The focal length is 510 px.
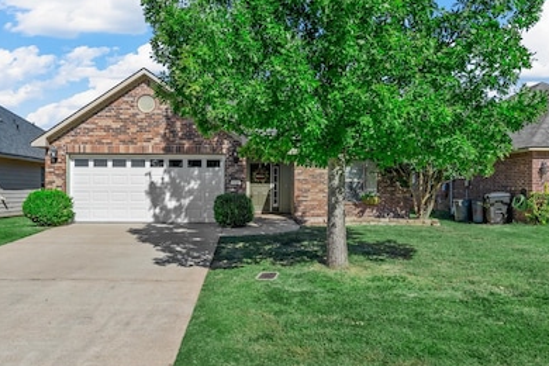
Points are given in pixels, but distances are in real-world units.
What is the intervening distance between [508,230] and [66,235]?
1359cm

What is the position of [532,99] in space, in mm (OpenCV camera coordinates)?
(4434, -1442, 9051)

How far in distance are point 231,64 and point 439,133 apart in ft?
11.5

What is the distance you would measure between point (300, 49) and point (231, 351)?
4.78 meters

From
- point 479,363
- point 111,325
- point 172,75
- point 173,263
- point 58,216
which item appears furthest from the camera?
point 58,216

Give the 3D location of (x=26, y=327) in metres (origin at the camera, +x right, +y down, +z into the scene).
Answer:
(-3.19, 1.85, 6.30)

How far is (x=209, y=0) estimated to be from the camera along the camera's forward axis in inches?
348

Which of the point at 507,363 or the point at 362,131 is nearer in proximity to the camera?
the point at 507,363

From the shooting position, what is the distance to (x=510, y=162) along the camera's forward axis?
64.0ft

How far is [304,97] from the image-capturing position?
7551mm

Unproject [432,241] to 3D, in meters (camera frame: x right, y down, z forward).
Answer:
(4.23, 1.57, 13.92)

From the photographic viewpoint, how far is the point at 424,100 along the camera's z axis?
25.1 ft

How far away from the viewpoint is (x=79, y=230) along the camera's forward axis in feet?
51.5

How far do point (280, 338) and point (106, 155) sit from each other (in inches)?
535

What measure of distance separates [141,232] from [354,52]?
32.6 feet

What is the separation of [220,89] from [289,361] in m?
4.32

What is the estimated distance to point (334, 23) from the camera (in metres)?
7.91

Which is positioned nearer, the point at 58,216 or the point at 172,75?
the point at 172,75

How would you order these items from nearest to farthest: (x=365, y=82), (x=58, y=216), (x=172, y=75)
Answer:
(x=365, y=82)
(x=172, y=75)
(x=58, y=216)

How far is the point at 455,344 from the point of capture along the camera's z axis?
5.86 meters

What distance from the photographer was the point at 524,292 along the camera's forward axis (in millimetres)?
8357

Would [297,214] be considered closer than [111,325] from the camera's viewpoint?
No

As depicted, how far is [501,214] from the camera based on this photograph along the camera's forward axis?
18398 millimetres
